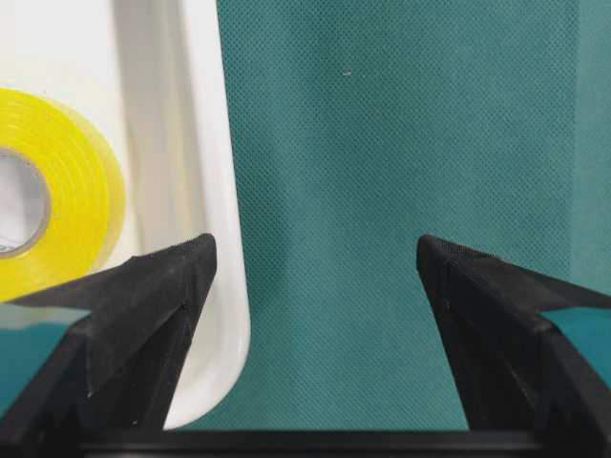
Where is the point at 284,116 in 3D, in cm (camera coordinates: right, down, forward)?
(-0.4, -3.9, 21.6)

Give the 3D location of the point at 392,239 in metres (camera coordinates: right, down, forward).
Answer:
(0.035, 0.005, 0.220)

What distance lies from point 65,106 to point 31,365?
144 millimetres

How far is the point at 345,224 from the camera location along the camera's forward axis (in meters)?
0.220

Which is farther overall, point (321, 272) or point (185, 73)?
point (321, 272)

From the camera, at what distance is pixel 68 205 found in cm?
19.9

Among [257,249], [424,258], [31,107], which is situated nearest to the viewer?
[424,258]

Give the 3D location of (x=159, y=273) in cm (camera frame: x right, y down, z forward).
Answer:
(-2.9, 1.0, 12.8)

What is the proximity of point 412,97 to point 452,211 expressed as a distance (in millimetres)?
43

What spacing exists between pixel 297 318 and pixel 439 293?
0.285ft

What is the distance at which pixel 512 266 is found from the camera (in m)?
0.127

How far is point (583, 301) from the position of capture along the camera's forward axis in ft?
0.337

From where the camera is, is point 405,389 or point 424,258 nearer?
point 424,258

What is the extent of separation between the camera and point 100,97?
0.702 feet

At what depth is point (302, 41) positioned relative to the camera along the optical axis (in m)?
0.214

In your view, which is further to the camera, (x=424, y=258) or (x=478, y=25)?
(x=478, y=25)

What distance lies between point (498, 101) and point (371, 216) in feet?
0.198

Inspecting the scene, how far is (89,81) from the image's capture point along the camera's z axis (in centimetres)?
21.4

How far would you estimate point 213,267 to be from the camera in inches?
6.55

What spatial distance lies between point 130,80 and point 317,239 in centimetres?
8.7

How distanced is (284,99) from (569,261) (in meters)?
0.118

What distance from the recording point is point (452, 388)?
224 mm

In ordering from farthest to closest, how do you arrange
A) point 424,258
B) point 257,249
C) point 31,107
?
1. point 257,249
2. point 31,107
3. point 424,258
